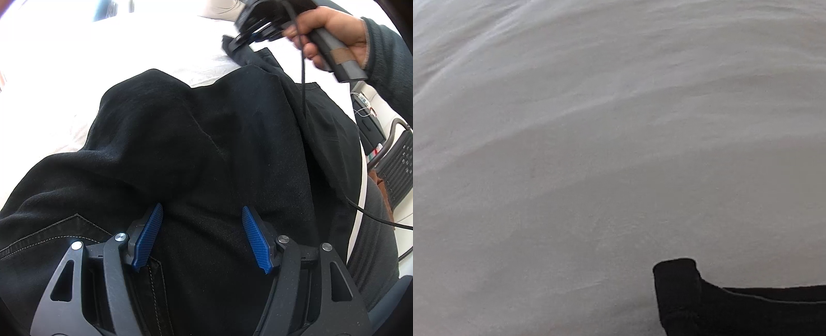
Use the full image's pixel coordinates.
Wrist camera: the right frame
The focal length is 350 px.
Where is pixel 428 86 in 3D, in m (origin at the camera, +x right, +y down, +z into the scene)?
(-0.172, -0.083, 0.274)

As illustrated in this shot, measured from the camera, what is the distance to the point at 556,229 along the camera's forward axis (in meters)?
0.16

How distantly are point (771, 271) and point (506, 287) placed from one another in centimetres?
12.0

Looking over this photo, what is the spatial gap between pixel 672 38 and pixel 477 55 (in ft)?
0.56

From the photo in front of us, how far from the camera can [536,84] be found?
22.9cm

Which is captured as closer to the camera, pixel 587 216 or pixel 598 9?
pixel 587 216

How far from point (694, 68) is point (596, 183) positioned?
96 mm

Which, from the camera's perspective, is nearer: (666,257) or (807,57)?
(666,257)

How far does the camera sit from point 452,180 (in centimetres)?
19.7

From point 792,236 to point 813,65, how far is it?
13.2 centimetres

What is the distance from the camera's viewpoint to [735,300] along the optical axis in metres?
0.12

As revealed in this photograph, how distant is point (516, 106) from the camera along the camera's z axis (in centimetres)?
22.0

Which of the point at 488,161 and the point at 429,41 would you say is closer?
the point at 488,161

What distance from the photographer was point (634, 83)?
208mm

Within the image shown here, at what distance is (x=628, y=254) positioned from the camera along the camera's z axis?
14.6 centimetres

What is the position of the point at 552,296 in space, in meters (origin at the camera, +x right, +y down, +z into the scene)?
(-0.031, 0.055, 0.143)

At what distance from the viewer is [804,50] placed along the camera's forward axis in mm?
211
